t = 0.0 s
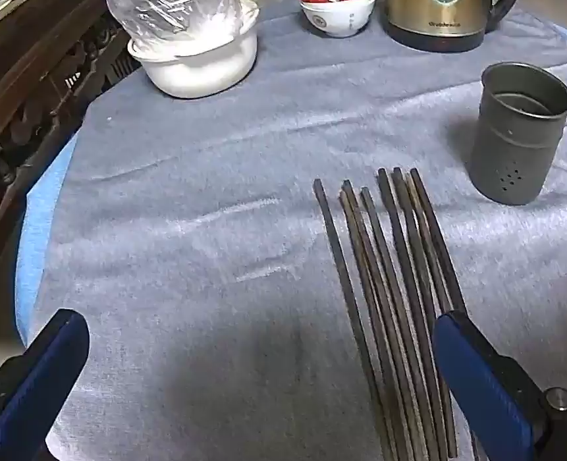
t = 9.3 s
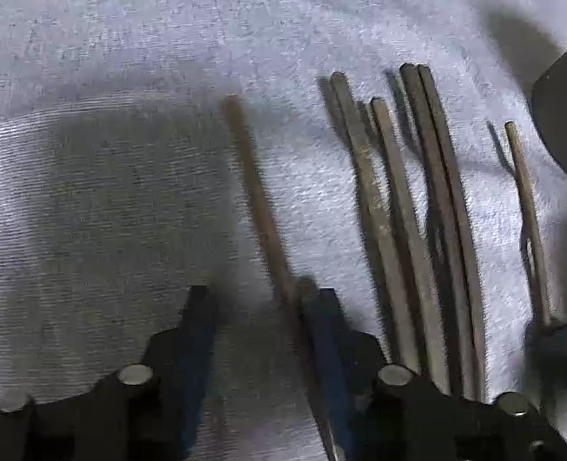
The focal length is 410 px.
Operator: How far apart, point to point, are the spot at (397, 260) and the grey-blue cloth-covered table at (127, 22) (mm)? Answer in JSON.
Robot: {"answer_mm": 153}
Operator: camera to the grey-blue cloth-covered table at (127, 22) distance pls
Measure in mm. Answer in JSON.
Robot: {"answer_mm": 155}
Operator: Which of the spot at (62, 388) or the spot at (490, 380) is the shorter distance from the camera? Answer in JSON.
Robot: {"answer": "spot at (62, 388)"}
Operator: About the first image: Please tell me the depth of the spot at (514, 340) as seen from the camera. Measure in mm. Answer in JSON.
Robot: {"answer_mm": 251}
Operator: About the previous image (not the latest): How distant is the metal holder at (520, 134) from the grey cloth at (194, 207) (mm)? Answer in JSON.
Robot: {"answer_mm": 295}
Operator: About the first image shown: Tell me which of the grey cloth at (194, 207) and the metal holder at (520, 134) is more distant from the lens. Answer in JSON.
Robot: {"answer": "grey cloth"}
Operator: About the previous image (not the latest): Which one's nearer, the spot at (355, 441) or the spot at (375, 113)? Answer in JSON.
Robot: {"answer": "spot at (355, 441)"}
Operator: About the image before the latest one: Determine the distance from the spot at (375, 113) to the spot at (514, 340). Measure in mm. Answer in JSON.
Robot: {"answer_mm": 283}
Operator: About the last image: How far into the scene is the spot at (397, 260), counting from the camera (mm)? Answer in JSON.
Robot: {"answer_mm": 144}
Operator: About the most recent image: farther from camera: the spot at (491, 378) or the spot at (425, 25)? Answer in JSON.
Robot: {"answer": "spot at (425, 25)"}
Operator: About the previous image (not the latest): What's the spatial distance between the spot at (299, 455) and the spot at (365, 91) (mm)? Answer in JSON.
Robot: {"answer_mm": 397}
